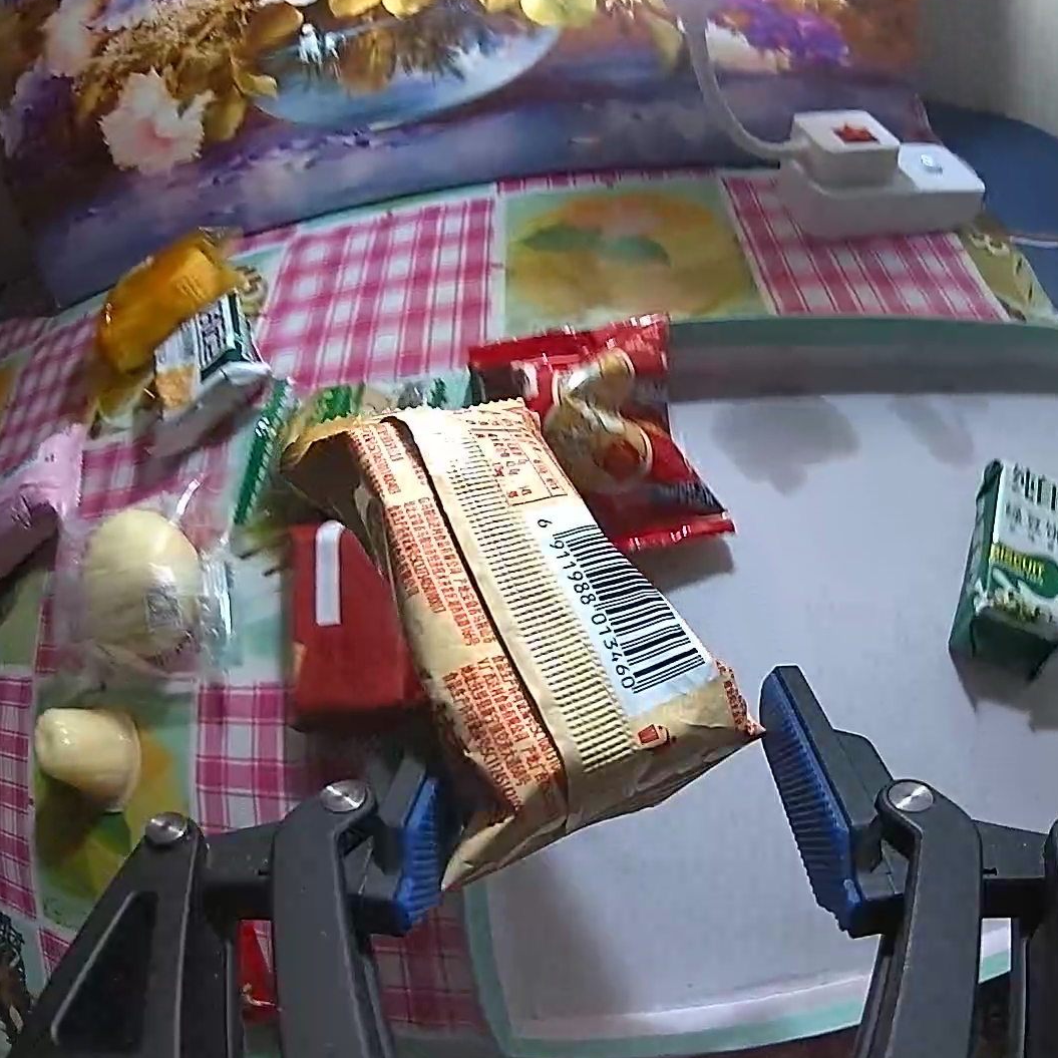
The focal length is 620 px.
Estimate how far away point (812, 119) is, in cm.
24.4
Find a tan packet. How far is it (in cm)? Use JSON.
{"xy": [563, 676], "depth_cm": 9.1}
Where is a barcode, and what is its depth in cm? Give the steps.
Pixel: (658, 649)
Opposite edges: (590, 525), (668, 682)
Span in pixels = sqrt((668 - 590)**2 + (682 - 525)**2) = 175 px
Physical span ~ 3.1 cm
Depth = focal length * physical span / span in pixels = 620 * 3.1 / 175 = 11.0 cm
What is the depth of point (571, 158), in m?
0.296
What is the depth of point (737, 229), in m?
0.281
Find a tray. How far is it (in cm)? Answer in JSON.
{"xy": [669, 930], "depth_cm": 15.5}
